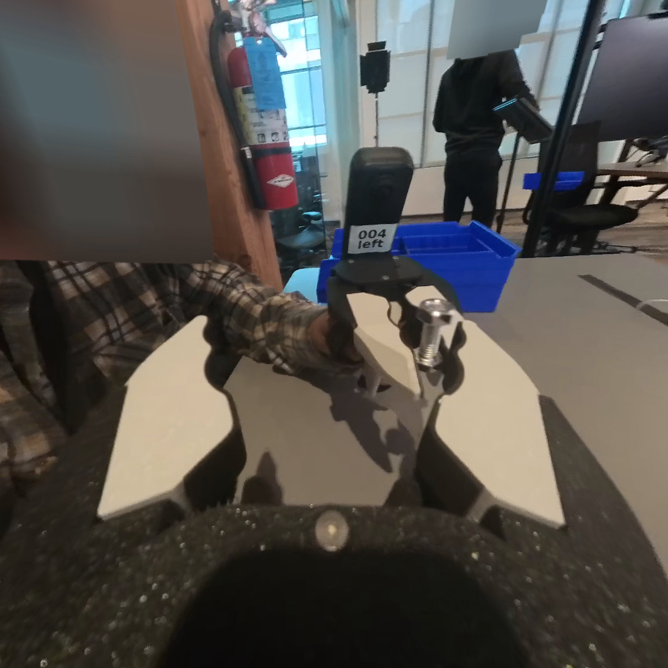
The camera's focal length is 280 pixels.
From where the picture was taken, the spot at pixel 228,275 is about 41.6 cm away.
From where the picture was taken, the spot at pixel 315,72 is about 382.1 cm away.
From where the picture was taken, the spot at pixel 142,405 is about 7.7 cm away.
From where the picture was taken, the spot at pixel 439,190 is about 440.0 cm away.
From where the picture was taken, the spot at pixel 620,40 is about 266.0 cm away.
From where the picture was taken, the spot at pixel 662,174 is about 166.8 cm away.
